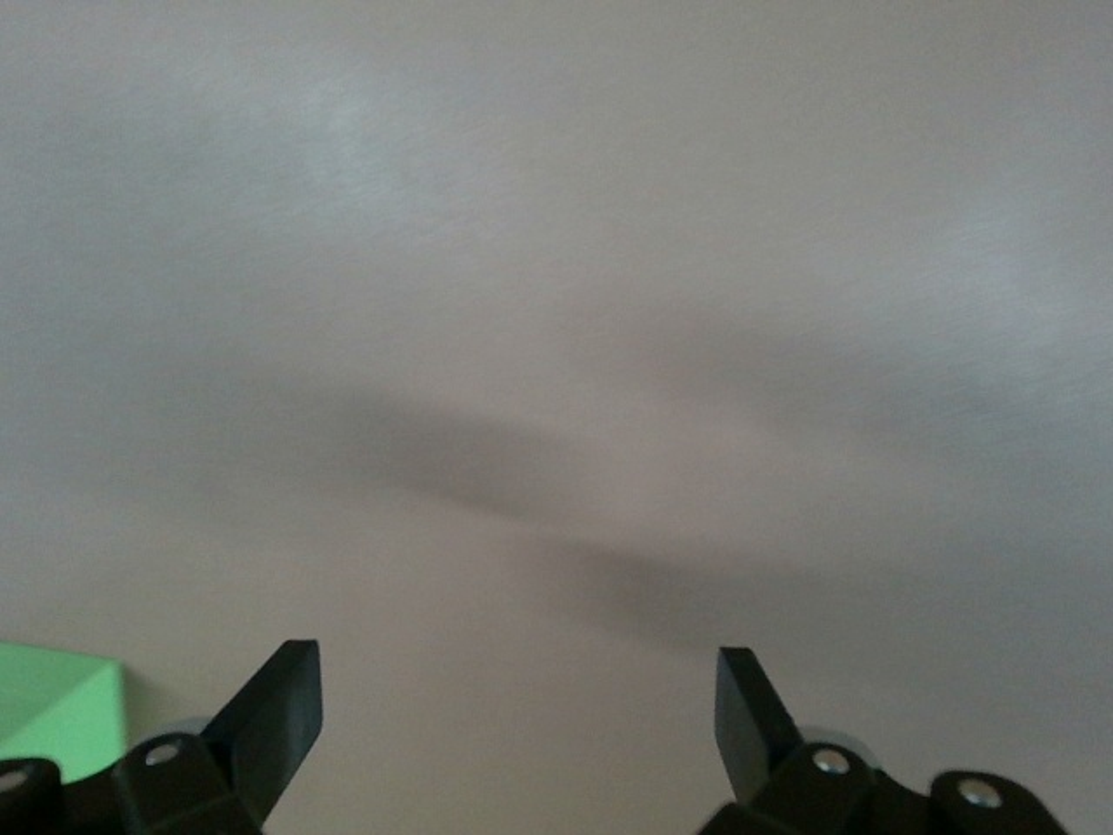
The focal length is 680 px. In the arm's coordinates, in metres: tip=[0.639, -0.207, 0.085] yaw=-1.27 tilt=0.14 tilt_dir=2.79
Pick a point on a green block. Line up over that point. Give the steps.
Green block: pixel (59, 696)
Going straight down, the gripper lands at: (555, 543)
Gap right in the image ≈ -0.194 m
Gap up in the image ≈ -0.058 m
Image right, in the arm's axes = (cos(yaw), sin(yaw)) = (cos(-1.27), sin(-1.27)) = (0.296, -0.955)
Image up, in the arm's axes = (-sin(yaw), cos(yaw)) = (0.955, 0.296)
Move = gap right · image right + gap up · image up = -0.194 · (0.296, -0.955) + (-0.058) · (0.955, 0.296) = (-0.113, 0.168) m
Target = tip + move = (0.639, -0.207) + (-0.113, 0.168) = (0.526, -0.039) m
Distance to move = √((-0.113)² + 0.168²) = 0.202 m
Lined up already (within 0.02 m)? 0.202 ≥ 0.02, so no
